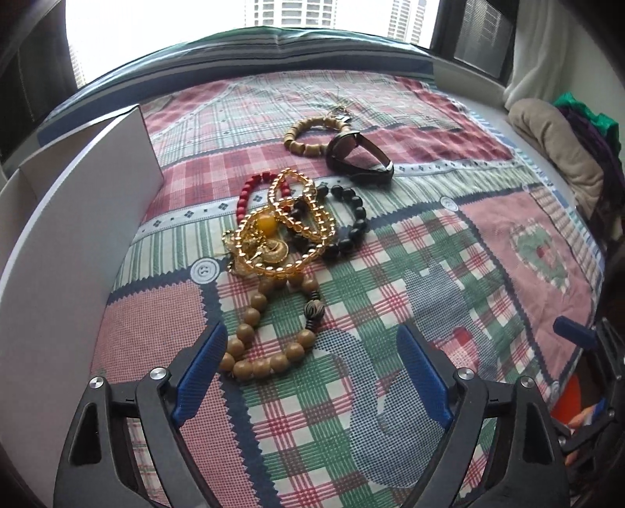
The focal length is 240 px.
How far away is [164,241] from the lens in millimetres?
182

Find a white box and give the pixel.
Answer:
[78,219]

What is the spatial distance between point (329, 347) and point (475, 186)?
280mm

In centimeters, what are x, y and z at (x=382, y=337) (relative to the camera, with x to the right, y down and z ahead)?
(4.8, 5.2, 14.9)

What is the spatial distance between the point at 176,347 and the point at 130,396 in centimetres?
9.1

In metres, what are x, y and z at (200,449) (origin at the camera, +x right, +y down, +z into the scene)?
(-0.066, 0.115, 0.100)

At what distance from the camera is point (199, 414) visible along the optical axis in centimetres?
11.4

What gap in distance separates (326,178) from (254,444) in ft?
0.773

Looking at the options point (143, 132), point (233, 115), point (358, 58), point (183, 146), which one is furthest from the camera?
point (358, 58)

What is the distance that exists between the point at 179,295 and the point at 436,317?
190mm

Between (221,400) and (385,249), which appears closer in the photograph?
(221,400)

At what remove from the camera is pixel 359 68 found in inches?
19.71

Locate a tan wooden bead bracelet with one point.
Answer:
(266, 344)

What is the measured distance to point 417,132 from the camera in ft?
1.021

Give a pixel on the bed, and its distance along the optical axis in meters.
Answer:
(449, 250), 0.191 meters

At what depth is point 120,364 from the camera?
0.398 feet

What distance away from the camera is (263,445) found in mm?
107

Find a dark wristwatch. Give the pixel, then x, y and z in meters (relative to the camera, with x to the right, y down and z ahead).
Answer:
(359, 160), at (0.057, -0.112, 0.257)

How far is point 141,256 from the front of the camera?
0.565ft

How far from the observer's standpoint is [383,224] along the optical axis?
20.4 centimetres

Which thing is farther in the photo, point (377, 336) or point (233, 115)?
point (233, 115)
